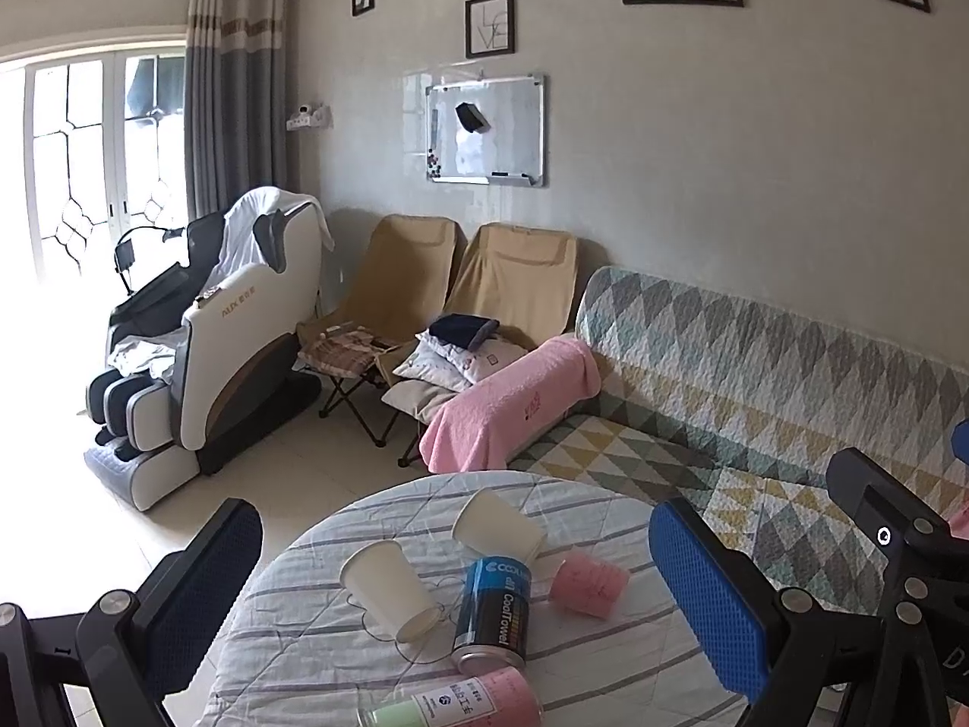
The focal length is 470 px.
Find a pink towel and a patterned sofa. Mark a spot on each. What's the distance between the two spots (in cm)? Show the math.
Pink towel: at (509, 406), depth ≈ 115.6 cm
Patterned sofa: at (767, 399), depth ≈ 112.8 cm
Difference across the image ≈ 77.1 cm
Depth difference = 115.6 − 112.8 = 2.8 cm
Total distance = √(difference across the image² + depth difference²) = √(77.1² + 2.8²) = 77.2 cm
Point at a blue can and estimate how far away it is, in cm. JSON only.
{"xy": [493, 615], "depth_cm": 36.5}
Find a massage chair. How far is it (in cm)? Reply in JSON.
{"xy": [220, 346], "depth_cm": 159.7}
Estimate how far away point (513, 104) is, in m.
1.600
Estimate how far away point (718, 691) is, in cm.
30.5
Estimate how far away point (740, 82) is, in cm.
105.0
